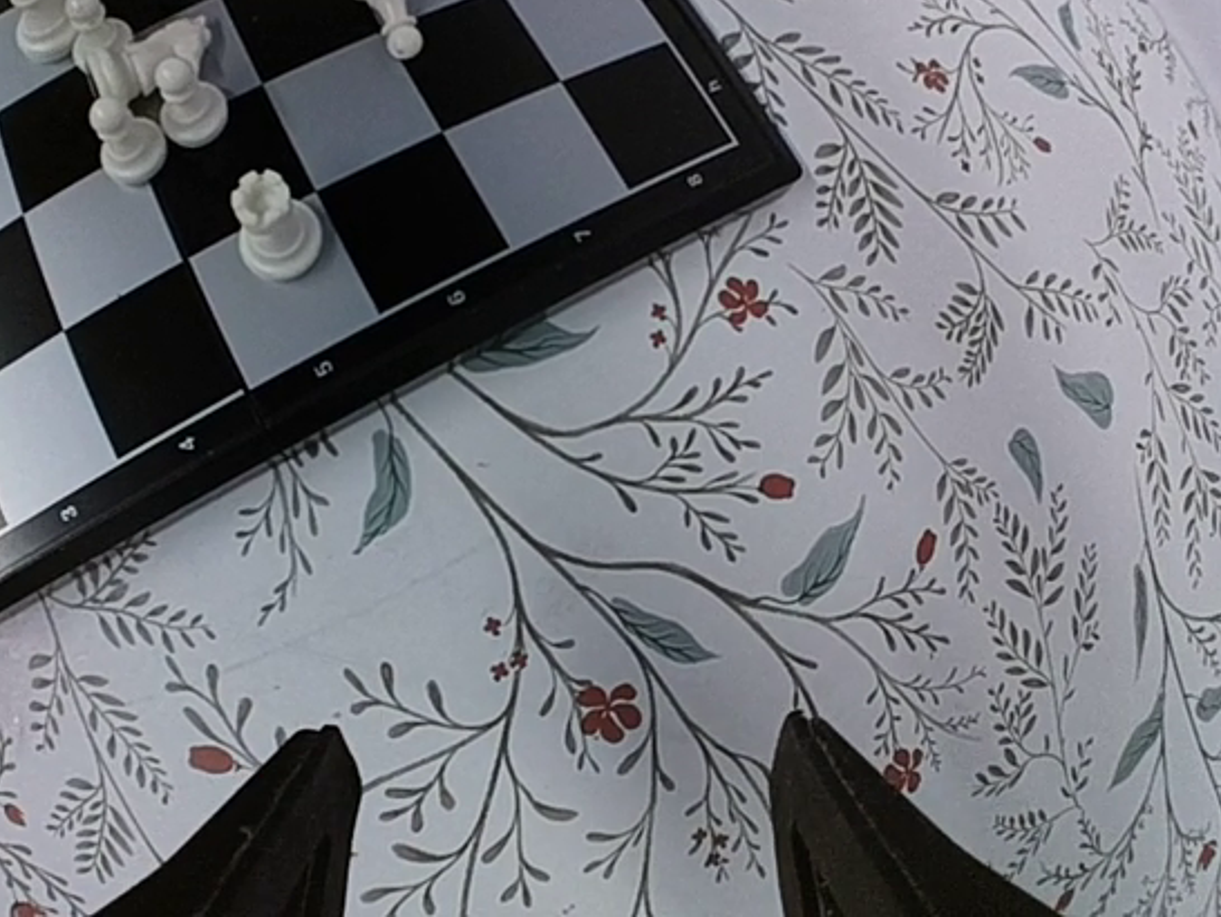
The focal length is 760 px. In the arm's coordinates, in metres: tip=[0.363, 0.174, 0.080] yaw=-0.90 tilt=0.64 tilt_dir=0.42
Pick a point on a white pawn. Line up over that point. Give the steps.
White pawn: at (135, 150)
Going straight down, the gripper lands at: (499, 662)
Offset right in the picture: about -0.083 m
Offset up in the picture: about 0.111 m
Picture right, in the arm's axes = (cos(yaw), sin(yaw)) = (cos(-0.90), sin(-0.90)) = (0.622, -0.783)
Picture up, in the arm's axes = (-sin(yaw), cos(yaw)) = (0.783, 0.622)
Move = offset right * picture right + offset up * picture up = -0.083 * (0.622, -0.783) + 0.111 * (0.783, 0.622) = (0.035, 0.134) m
Goal = tip + move = (0.363, 0.174) + (0.035, 0.134) = (0.398, 0.308) m
Distance to move = sqrt(0.035^2 + 0.134^2) = 0.138 m
Lined up before moving (within 0.02 m)? 0.138 >= 0.02, so no
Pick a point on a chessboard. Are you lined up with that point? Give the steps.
Chessboard: at (65, 358)
Going straight down, the gripper lands at: (499, 662)
Offset right in the picture: about -0.096 m
Offset up in the picture: about 0.065 m
Picture right, in the arm's axes = (cos(yaw), sin(yaw)) = (cos(-0.90), sin(-0.90)) = (0.622, -0.783)
Picture up, in the arm's axes = (-sin(yaw), cos(yaw)) = (0.783, 0.622)
Move = offset right * picture right + offset up * picture up = -0.096 * (0.622, -0.783) + 0.065 * (0.783, 0.622) = (-0.009, 0.116) m
Goal = tip + move = (0.363, 0.174) + (-0.009, 0.116) = (0.354, 0.290) m
Distance to move = sqrt((-0.009)^2 + 0.116^2) = 0.116 m
Lined up (within 0.02 m)? 0.116 >= 0.02, so no
